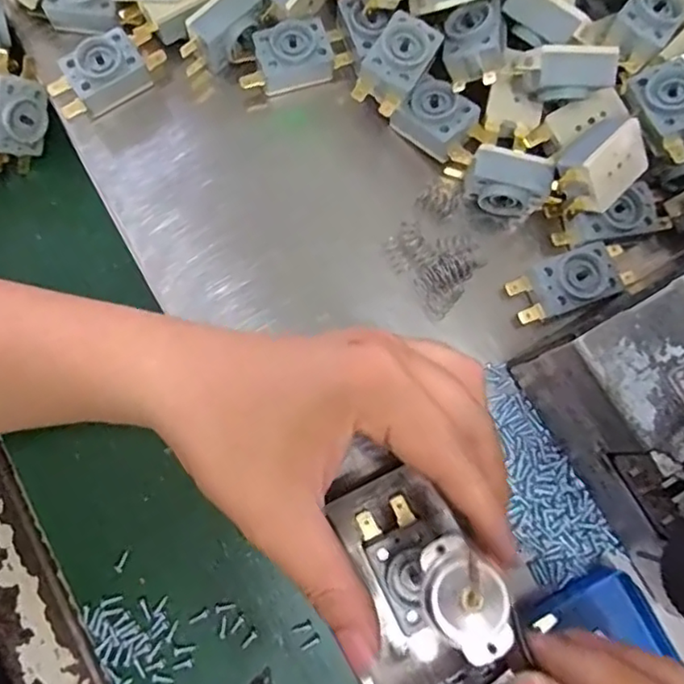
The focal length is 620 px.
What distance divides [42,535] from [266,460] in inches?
5.90

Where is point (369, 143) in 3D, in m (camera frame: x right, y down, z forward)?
(0.014, -0.102, 0.316)

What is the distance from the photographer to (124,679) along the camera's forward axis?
0.929 ft

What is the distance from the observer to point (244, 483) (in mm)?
215

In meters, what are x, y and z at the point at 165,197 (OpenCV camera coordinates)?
(-0.088, -0.072, 0.302)

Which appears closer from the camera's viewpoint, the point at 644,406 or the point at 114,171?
the point at 644,406

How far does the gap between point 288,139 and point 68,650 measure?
26.7cm

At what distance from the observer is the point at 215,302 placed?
0.293 metres

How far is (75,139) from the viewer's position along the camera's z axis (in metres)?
0.303

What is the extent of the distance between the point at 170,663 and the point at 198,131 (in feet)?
0.843

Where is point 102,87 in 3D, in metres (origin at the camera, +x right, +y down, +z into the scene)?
(-0.117, -0.124, 0.294)

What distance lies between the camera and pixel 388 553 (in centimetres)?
24.5

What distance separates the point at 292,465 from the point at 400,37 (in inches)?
7.94

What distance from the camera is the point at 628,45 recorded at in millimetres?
298

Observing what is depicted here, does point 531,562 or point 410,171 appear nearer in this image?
point 531,562

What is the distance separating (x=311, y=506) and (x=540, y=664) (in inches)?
3.27

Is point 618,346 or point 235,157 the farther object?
point 235,157

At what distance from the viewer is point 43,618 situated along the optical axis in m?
0.285

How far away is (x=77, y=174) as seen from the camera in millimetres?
325

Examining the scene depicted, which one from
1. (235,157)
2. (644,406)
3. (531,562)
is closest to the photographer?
(644,406)

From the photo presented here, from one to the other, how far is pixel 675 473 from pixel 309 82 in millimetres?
243

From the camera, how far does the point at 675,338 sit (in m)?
0.222

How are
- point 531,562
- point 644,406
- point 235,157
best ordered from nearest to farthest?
point 644,406 → point 531,562 → point 235,157
